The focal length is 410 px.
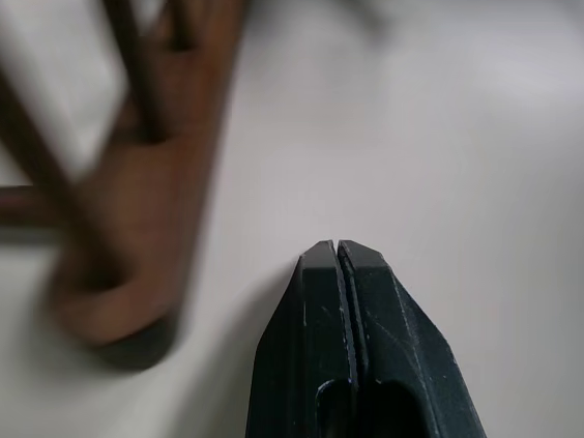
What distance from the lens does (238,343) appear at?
0.096 m

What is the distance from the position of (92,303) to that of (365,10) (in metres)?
0.175

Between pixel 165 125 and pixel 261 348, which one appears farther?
pixel 165 125

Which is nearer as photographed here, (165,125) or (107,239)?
(107,239)

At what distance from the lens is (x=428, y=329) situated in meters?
0.067

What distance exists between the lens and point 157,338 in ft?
0.265

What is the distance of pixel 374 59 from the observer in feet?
0.557

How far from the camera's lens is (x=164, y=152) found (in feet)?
0.325

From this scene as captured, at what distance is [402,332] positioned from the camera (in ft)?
0.212

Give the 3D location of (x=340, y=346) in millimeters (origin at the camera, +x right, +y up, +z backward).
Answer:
(7, -20, -63)

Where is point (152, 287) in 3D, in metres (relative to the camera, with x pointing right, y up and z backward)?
(-0.027, -0.013, -0.079)

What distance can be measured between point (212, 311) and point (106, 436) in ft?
0.111

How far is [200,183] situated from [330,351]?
2.36 inches

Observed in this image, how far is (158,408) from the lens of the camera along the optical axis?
3.46 inches

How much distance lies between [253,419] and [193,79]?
0.305 feet

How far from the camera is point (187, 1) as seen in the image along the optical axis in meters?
0.116
